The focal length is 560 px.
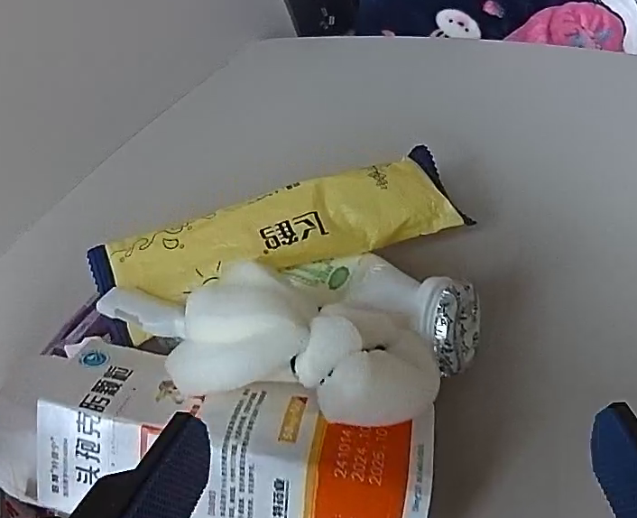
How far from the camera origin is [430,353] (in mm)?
150

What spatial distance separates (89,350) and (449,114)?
0.227 m

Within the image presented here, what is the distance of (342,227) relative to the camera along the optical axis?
0.621 feet

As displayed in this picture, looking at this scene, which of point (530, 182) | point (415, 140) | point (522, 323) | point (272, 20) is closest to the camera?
point (522, 323)

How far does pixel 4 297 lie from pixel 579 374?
35.8cm

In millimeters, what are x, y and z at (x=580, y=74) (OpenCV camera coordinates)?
(153, -112, 292)

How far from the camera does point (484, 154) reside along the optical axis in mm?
265

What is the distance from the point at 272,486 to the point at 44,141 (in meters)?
0.374

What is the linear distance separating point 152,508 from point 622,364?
0.150 m

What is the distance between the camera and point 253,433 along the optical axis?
14.1 centimetres

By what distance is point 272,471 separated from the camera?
0.447ft

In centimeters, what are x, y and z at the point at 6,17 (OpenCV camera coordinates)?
(-24.6, -18.2, 34.9)

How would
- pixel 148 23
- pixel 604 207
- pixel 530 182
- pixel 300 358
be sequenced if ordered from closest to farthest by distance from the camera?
1. pixel 300 358
2. pixel 604 207
3. pixel 530 182
4. pixel 148 23

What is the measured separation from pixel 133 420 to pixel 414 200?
119 millimetres

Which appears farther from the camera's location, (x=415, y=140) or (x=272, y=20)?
(x=272, y=20)

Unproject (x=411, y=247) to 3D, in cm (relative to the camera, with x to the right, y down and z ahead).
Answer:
(4.0, -0.5, 23.6)

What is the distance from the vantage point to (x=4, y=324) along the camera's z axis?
12.59 inches

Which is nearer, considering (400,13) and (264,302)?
(264,302)

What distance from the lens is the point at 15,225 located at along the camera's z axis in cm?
40.3

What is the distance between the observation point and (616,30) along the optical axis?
1.331 ft

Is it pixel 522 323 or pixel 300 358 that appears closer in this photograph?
pixel 300 358

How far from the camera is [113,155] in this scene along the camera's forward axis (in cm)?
44.5

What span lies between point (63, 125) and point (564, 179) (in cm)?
37.5
